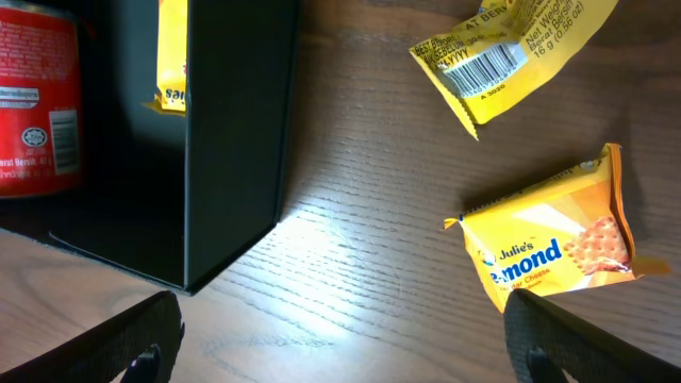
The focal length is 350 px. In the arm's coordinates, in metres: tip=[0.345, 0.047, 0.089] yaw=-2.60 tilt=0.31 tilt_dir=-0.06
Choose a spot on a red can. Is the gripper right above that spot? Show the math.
Red can: pixel (40, 132)
Going straight down, the gripper lands at: (386, 207)
Error right in the picture ≈ -0.187 m
Error up in the picture ≈ 0.040 m
Picture right, in the arm's axes = (cos(yaw), sin(yaw)) = (cos(-2.60), sin(-2.60)) = (-0.857, -0.516)
Picture up, in the arm's axes = (-sin(yaw), cos(yaw)) = (0.516, -0.857)
Move = error right × picture right + error up × picture up = -0.187 × (-0.857, -0.516) + 0.040 × (0.516, -0.857) = (0.181, 0.062) m
New position = tip + move = (0.345, 0.047) + (0.181, 0.062) = (0.526, 0.109) m
Length of the move = √(0.181² + 0.062²) = 0.191 m
Lined up (within 0.02 m)? 0.191 ≥ 0.02, so no
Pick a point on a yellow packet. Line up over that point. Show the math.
Yellow packet: pixel (549, 238)
Going straight down, the gripper lands at: (386, 207)
Error right in the picture ≈ 0.074 m
Error up in the picture ≈ 0.000 m
Picture right, in the arm's axes = (cos(yaw), sin(yaw)) = (cos(-2.60), sin(-2.60)) = (-0.857, -0.516)
Picture up, in the arm's axes = (-sin(yaw), cos(yaw)) = (0.516, -0.857)
Move = error right × picture right + error up × picture up = 0.074 × (-0.857, -0.516) + 0.000 × (0.516, -0.857) = (-0.063, -0.038) m
New position = tip + move = (0.345, 0.047) + (-0.063, -0.038) = (0.282, 0.009) m
Length of the move = √((-0.063)² + (-0.038)²) = 0.074 m
Lined up before moving (within 0.02 m)? 0.074 ≥ 0.02, so no
